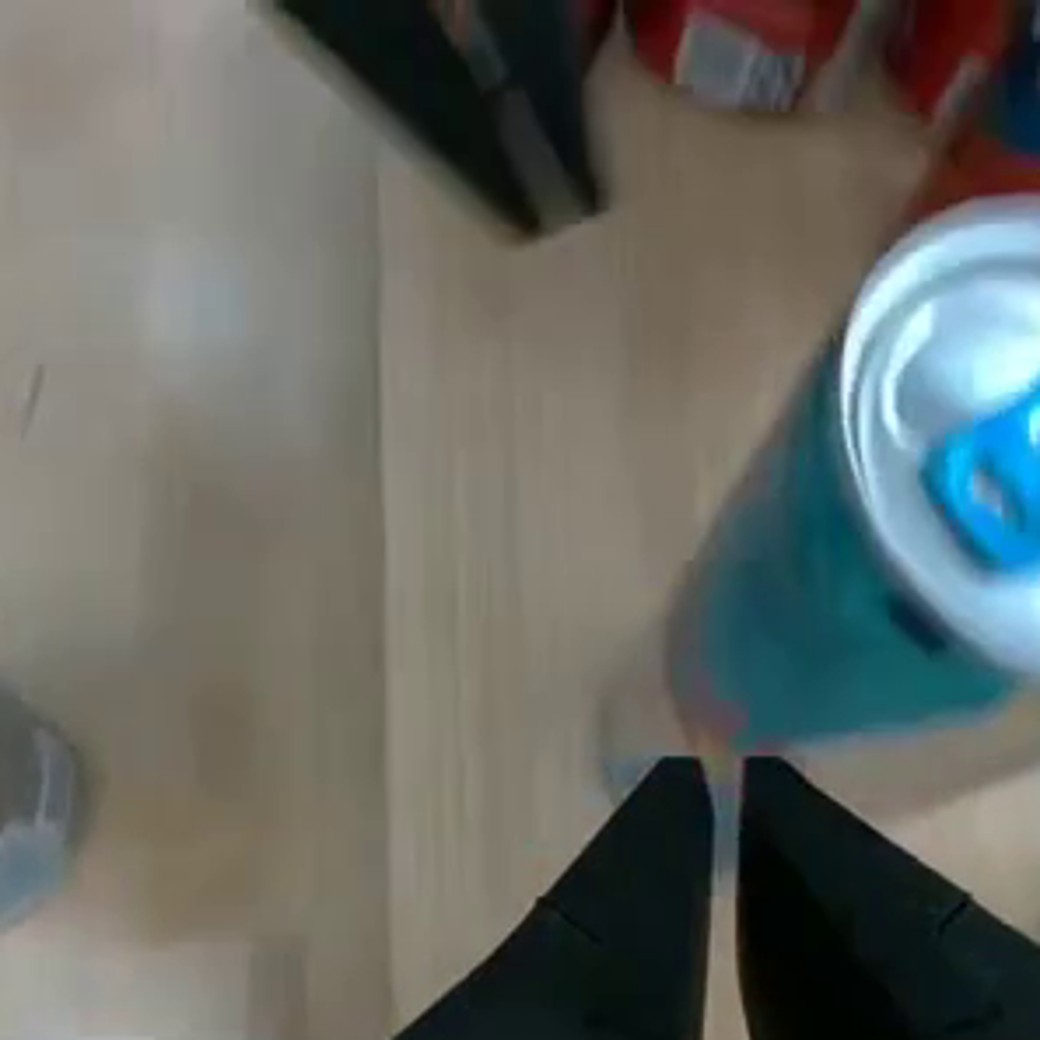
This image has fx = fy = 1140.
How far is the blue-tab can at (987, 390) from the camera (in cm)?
11.1
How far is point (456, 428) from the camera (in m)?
0.242
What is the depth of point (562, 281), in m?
0.257
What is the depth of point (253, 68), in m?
0.312
